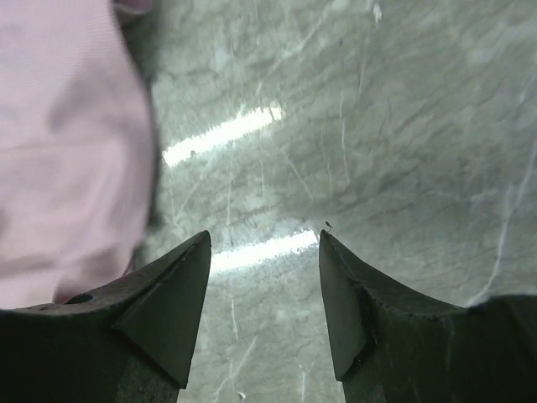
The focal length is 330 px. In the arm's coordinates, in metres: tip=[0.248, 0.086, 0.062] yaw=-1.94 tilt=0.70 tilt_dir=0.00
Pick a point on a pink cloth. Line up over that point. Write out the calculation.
Pink cloth: at (77, 136)
Spot straight below the gripper: (294, 211)
Offset right in the picture: about -0.158 m
Offset up in the picture: about 0.044 m
Picture right, in the arm's axes = (cos(yaw), sin(yaw)) = (cos(-1.94), sin(-1.94)) = (-0.361, -0.933)
Picture up, in the arm's axes = (-sin(yaw), cos(yaw)) = (0.933, -0.361)
Move = offset right * picture right + offset up * picture up = -0.158 * (-0.361, -0.933) + 0.044 * (0.933, -0.361) = (0.098, 0.132) m
New position = tip + move = (0.248, 0.086) + (0.098, 0.132) = (0.346, 0.218) m
Length of the move = sqrt(0.098^2 + 0.132^2) = 0.164 m
Lined up before the move (within 0.02 m)? 0.164 >= 0.02, so no
